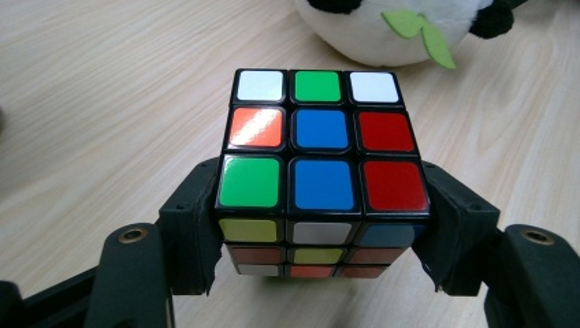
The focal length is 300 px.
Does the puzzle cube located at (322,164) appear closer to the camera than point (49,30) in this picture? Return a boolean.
true

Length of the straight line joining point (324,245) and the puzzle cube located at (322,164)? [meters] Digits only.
0.023

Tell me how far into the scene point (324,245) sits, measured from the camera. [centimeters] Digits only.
8.1

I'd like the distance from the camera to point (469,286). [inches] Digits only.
2.8

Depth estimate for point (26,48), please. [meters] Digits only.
0.241

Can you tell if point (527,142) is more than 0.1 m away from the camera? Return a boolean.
true

